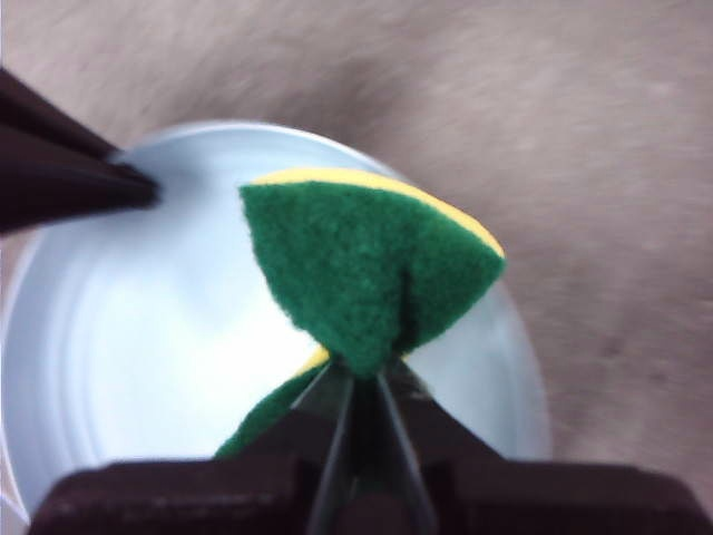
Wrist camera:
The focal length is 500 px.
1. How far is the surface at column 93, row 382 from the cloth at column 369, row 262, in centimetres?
17 centimetres
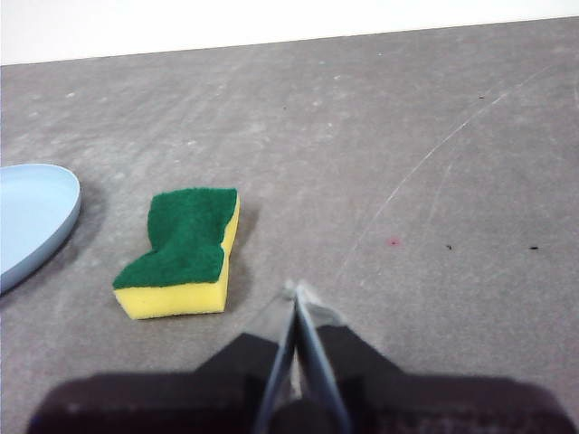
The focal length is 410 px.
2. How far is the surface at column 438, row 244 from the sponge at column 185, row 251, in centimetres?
17 centimetres
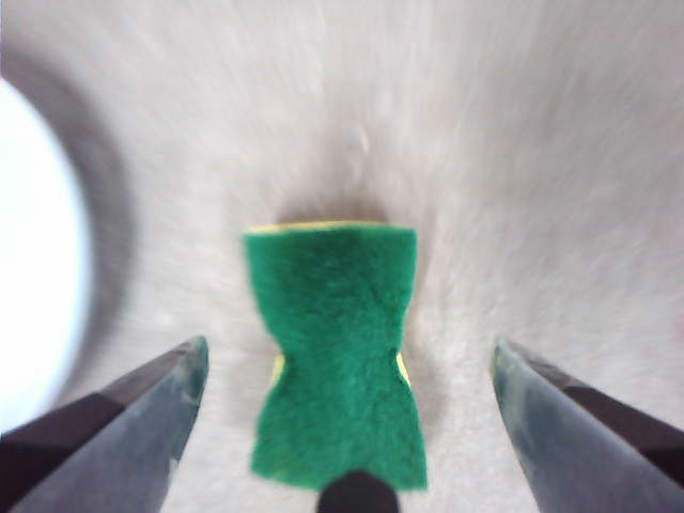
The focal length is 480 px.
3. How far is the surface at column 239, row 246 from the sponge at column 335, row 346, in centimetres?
7 centimetres
